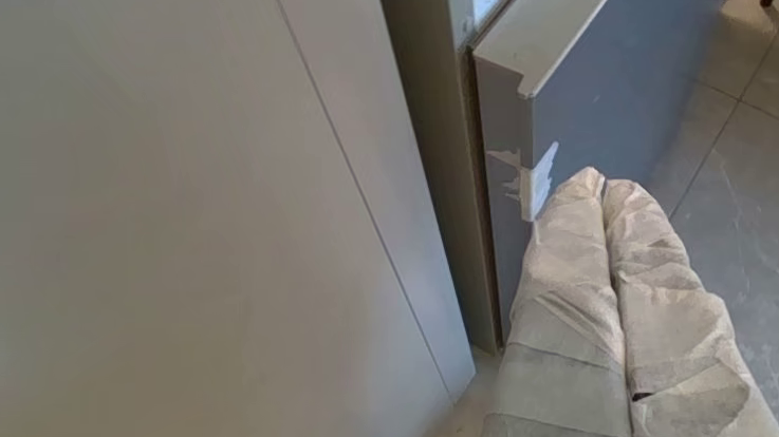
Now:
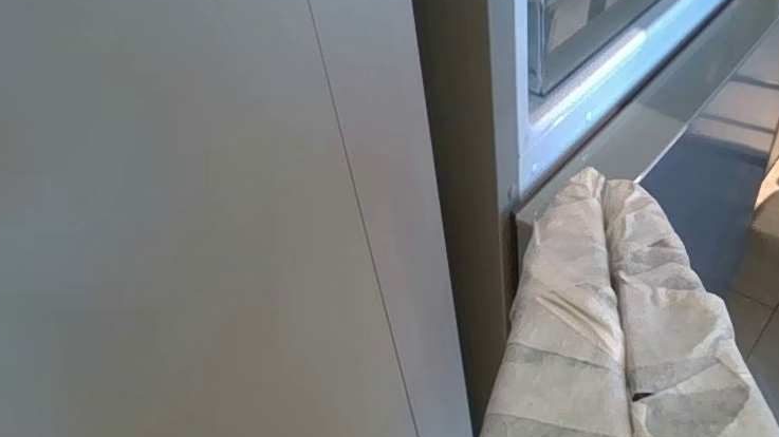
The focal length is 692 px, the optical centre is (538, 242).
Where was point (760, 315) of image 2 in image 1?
[724, 105]
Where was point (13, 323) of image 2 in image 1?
out of view
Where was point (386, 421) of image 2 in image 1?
[360, 260]
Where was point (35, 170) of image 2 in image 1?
out of view
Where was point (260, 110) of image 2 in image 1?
out of view
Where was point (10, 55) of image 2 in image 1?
out of view
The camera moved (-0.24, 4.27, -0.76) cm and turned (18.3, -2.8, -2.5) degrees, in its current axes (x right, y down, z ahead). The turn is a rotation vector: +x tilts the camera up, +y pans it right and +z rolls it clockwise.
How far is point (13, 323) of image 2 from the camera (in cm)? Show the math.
Match in image 1: out of view, so can't triangulate
Estimated depth ~ 25.2 cm
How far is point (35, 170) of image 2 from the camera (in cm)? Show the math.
Match in image 1: out of view, so can't triangulate
Estimated depth ~ 23.7 cm
